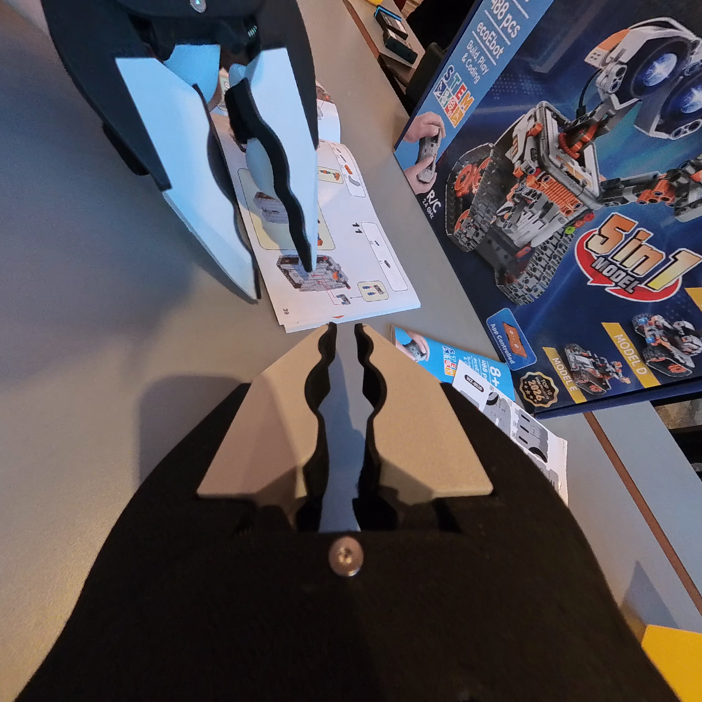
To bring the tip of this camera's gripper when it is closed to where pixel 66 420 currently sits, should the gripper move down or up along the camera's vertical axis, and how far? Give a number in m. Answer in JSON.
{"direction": "down", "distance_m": 0.041}

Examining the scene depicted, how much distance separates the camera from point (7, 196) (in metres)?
0.141

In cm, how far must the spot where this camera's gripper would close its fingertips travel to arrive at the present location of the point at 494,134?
21.8

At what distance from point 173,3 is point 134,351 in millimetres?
135

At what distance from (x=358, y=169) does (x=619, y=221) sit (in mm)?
205

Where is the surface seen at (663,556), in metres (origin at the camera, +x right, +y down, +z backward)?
(0.287, 0.188, -0.270)

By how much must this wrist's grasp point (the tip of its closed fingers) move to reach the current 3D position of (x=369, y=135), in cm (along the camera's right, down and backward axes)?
(2.2, -22.5, -17.3)

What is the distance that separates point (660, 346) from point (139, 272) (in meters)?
0.305

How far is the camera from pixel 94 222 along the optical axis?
155 millimetres

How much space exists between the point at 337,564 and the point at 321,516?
0.360 feet

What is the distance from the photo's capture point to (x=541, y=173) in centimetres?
21.6

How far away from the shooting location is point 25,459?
0.110 metres

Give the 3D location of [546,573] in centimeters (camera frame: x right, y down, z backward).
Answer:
(3.4, 3.9, -5.1)

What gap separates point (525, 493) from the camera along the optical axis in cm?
6.4

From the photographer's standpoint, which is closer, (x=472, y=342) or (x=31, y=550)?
(x=31, y=550)

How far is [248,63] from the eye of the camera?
0.452 feet

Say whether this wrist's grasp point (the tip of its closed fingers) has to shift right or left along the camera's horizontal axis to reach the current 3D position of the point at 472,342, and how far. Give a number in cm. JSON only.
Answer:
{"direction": "right", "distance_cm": 11.1}

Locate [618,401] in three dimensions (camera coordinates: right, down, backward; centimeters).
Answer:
(18.7, 3.5, -20.5)

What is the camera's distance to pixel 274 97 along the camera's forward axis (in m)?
0.137

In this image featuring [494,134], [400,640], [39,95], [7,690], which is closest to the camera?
[400,640]

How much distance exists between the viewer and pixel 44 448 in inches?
4.47

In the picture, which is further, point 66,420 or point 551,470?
point 551,470

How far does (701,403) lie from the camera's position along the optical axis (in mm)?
2568

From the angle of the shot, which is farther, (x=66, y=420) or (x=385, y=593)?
(x=66, y=420)

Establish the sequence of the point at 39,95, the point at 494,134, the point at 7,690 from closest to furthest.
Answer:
the point at 7,690, the point at 39,95, the point at 494,134

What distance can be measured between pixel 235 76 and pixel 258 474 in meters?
0.184

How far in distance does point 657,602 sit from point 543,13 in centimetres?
45.1
